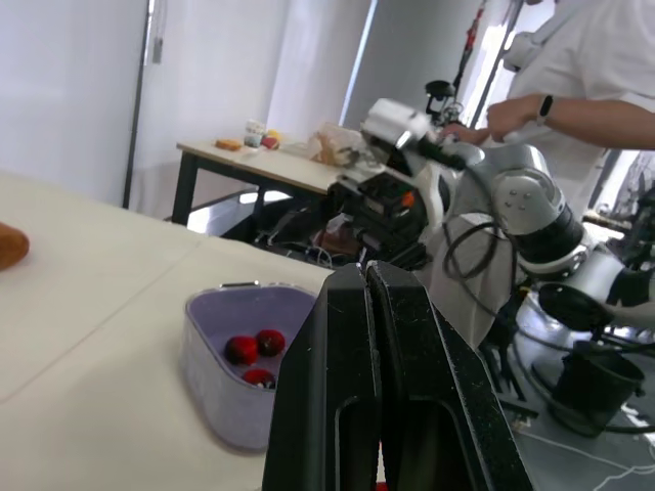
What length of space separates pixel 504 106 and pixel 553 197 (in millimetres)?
657

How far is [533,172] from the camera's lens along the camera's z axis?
12.90 inches

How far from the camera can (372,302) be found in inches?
2.90

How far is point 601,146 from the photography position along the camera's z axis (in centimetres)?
86.5

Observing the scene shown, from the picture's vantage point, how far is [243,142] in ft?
5.180

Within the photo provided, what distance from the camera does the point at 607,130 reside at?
2.755ft

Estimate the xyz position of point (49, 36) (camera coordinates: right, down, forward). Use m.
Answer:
(-0.595, -0.445, 0.841)

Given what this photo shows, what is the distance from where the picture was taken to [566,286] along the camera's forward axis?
36.7cm

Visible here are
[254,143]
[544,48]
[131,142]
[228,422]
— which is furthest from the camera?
[254,143]

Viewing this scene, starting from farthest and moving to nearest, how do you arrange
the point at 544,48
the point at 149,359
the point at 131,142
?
the point at 131,142, the point at 544,48, the point at 149,359

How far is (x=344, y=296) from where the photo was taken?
0.073 metres

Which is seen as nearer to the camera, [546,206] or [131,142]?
[546,206]

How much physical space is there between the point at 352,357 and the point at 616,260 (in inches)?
15.80

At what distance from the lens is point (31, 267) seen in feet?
1.550

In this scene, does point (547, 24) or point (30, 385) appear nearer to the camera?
point (30, 385)

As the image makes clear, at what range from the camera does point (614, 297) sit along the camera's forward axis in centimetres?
35.6

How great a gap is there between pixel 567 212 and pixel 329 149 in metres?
1.326

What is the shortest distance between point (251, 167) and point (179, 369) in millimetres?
939

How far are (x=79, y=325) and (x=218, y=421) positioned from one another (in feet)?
0.653

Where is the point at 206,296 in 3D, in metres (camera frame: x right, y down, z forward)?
(-0.119, 0.048, 0.387)

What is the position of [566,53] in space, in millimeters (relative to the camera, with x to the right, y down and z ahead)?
(538, -437, 903)

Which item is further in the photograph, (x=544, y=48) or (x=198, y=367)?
(x=544, y=48)

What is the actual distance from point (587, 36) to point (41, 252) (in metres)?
1.114
